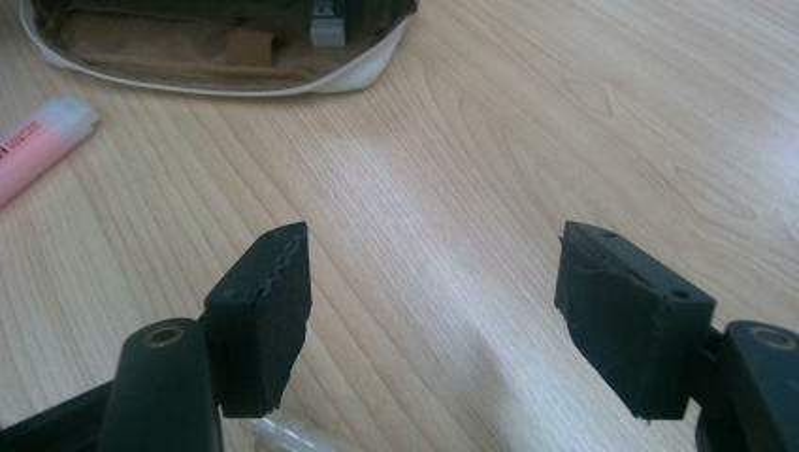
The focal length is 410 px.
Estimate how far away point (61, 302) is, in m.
0.170
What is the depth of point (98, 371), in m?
0.157
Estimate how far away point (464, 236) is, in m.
0.175
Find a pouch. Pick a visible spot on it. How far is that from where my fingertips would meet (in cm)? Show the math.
Where the fingertips would meet: pixel (431, 249), depth ≈ 11.2 cm
Pouch: pixel (215, 57), depth ≈ 22.4 cm
Ahead = object depth − fingertip depth = 22.4 − 11.2 = 11.2 cm
Right of the fingertips ≈ -10.9 cm
Down from the fingertips ≈ -9.9 cm
Total distance = √(ahead² + right² + down²) = √(11.2² + (-10.9)² + (-9.9)²) = 18.5 cm
